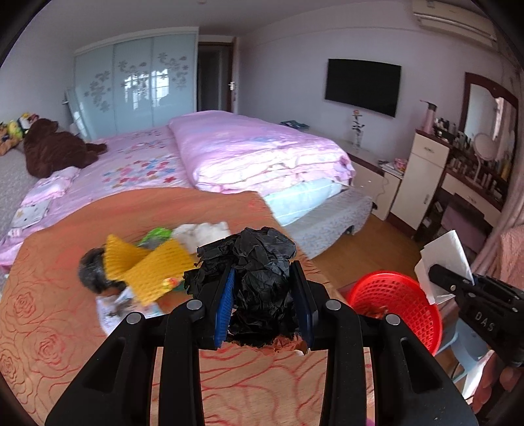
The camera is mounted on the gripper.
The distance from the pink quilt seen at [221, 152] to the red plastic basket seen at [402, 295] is 729 mm.
